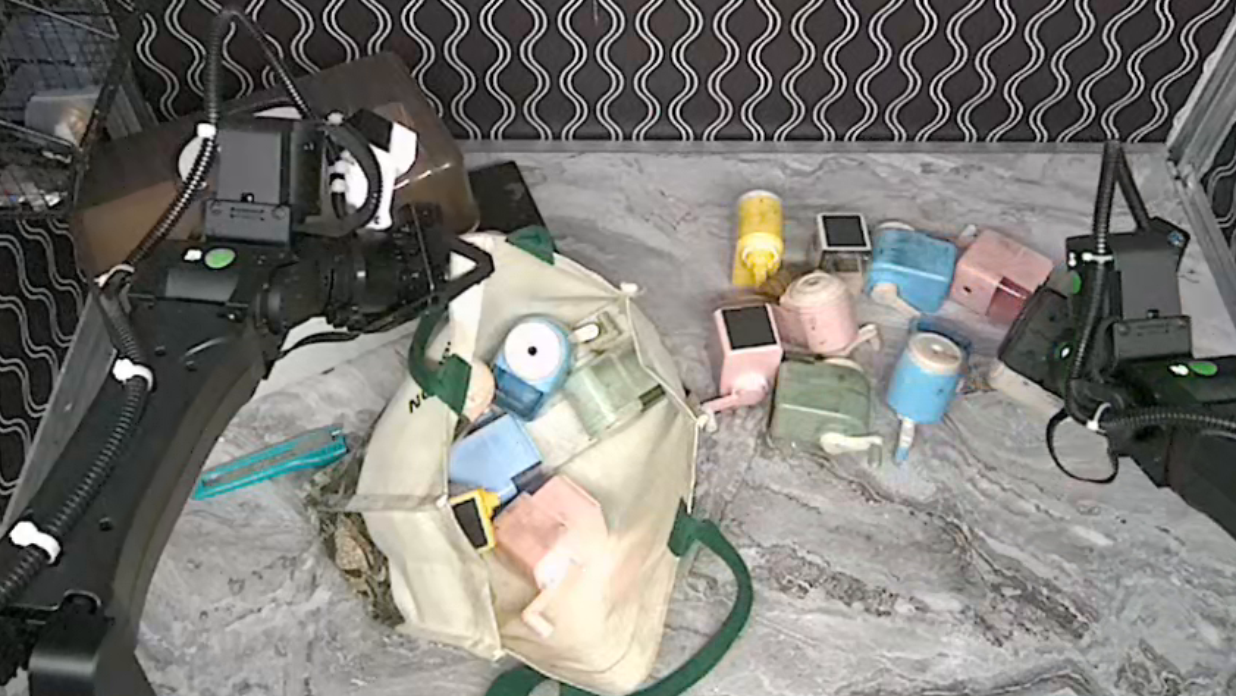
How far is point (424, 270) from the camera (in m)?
0.709
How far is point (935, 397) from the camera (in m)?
0.968
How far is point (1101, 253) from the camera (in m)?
0.675
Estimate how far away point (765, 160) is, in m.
1.231
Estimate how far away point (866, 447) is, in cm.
94.7
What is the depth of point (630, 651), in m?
0.819
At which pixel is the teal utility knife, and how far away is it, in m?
(331, 444), 0.986 m
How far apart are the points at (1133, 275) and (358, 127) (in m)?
0.512
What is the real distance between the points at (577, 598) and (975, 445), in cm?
39.1
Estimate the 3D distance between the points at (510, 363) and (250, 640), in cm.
30.5
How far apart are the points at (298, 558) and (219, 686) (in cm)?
11.5
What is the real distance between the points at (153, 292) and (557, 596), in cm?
43.7
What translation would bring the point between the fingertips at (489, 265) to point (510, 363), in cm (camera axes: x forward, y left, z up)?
10.0, -0.6, -8.2
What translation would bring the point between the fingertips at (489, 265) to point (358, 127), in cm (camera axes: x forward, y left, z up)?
-5.8, 8.4, 9.6
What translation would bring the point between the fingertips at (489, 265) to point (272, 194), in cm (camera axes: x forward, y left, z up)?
-18.1, 10.6, 4.1
